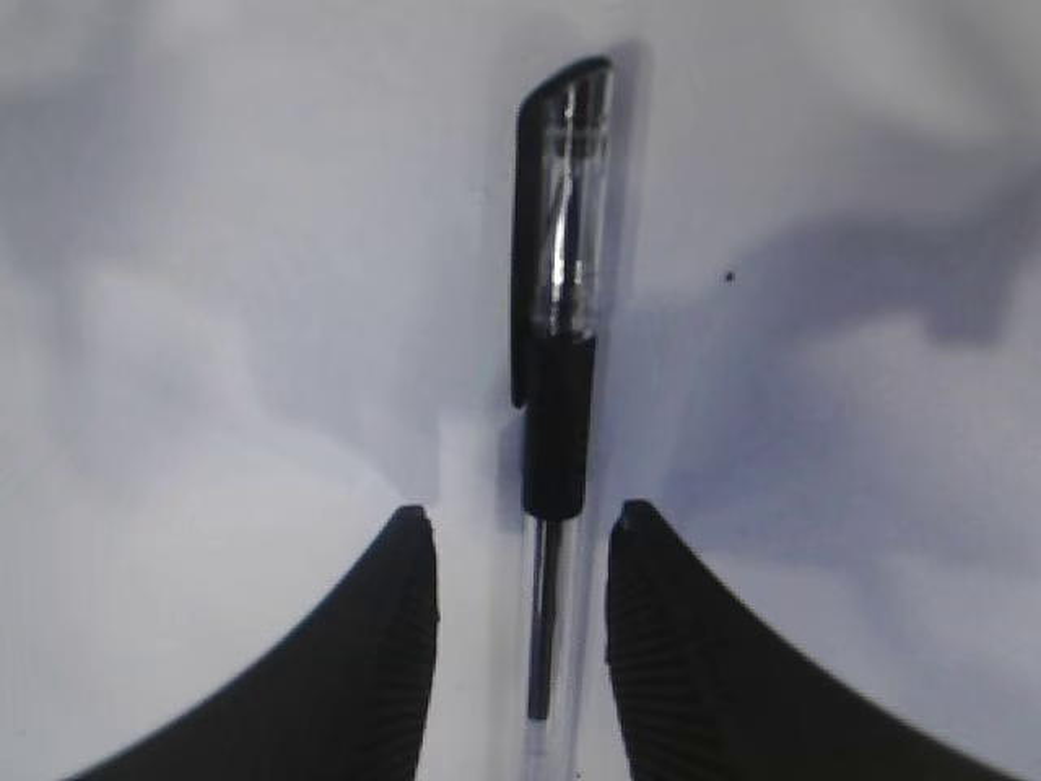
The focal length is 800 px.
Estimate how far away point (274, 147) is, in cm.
11.9
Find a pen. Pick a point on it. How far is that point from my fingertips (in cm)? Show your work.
Where the fingertips would meet: at (515, 526), depth: about 12.1 cm
Pen: at (561, 121), depth: about 10.6 cm
Forward = object depth - fingertip depth = 10.6 - 12.1 = -1.5 cm
Right of the fingertips: about 0.6 cm
Down from the fingertips: about -5.7 cm
Straight-line distance = sqrt(forward^2 + right^2 + down^2) = sqrt((-1.5)^2 + 0.6^2 + (-5.7)^2) = 5.9 cm
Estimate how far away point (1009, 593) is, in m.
0.131
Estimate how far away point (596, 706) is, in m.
0.150
